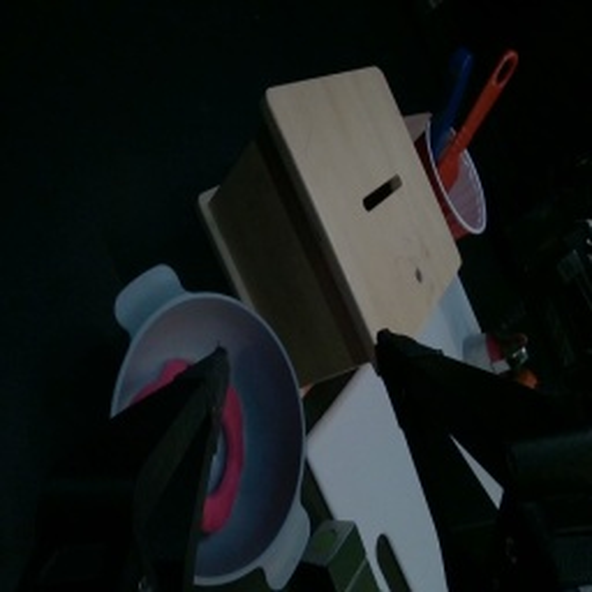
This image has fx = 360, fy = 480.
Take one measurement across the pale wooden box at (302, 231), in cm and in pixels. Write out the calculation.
Physical size ≈ 19.4 cm
Edges: (224, 265), (426, 179)
Apparent size = √((426 - 224)² + (265 - 179)²) = 220 px
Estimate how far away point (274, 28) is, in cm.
46.8
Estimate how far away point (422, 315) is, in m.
0.286
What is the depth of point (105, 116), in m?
0.299
